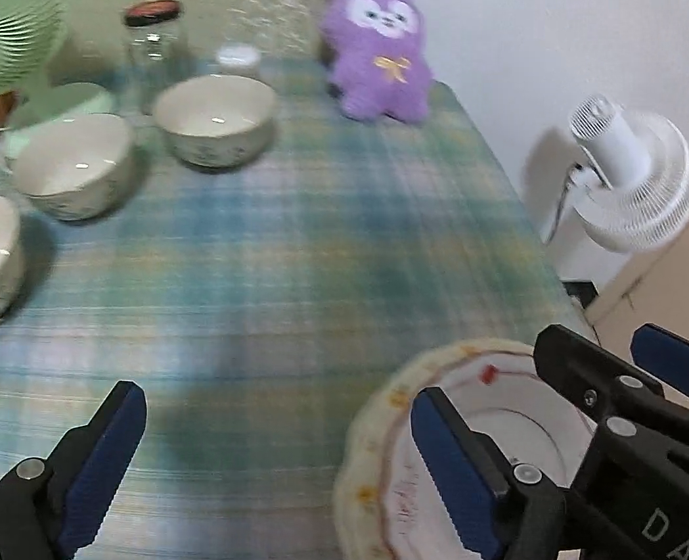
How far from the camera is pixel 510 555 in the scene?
56 mm

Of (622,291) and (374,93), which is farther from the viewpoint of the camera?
(622,291)

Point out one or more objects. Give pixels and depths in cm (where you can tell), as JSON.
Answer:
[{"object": "glass jar", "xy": [153, 49]}, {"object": "plaid cloth", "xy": [247, 254], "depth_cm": 33.8}, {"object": "purple plush", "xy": [374, 46], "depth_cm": 43.6}]

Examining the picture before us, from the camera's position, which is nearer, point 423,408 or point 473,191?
point 423,408

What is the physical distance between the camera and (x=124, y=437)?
8.8cm

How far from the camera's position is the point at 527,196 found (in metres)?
0.880

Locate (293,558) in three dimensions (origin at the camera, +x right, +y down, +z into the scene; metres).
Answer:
(-0.025, 0.174, 0.209)

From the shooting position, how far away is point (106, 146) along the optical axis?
1.083 ft

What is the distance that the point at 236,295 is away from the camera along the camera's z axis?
1.024 feet

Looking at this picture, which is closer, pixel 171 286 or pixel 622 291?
pixel 171 286

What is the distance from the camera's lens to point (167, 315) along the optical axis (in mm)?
291

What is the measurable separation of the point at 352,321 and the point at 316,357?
42mm

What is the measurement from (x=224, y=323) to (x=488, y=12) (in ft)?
1.982

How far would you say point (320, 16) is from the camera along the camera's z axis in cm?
49.9

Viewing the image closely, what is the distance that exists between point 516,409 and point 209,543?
223 mm

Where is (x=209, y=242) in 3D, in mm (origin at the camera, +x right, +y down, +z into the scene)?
(-118, -33, 339)

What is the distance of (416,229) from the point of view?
1.267 feet

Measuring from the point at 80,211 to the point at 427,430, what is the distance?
329 mm
